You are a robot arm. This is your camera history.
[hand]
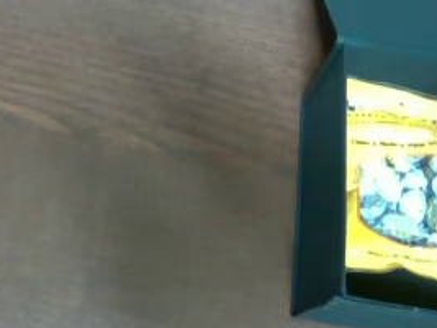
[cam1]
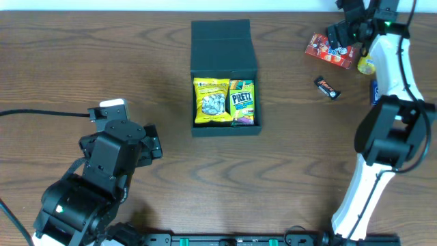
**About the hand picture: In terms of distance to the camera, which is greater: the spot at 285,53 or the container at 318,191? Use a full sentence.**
Depth comparison of the spot at 285,53 and the container at 318,191: the farther is the spot at 285,53.

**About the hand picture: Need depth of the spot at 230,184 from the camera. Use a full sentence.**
The range from the camera to the spot at 230,184 is 42.1 cm.

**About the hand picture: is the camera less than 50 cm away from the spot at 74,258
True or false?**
True.

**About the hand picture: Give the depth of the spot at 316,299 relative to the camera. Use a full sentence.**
The distance from the camera to the spot at 316,299 comes out to 35.3 cm.

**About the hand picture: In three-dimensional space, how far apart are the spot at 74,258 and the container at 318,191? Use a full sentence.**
Taking depth into account, the spot at 74,258 and the container at 318,191 are 18.0 cm apart.

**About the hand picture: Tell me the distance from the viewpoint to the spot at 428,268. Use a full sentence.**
The z-distance from the camera to the spot at 428,268 is 38.3 cm.

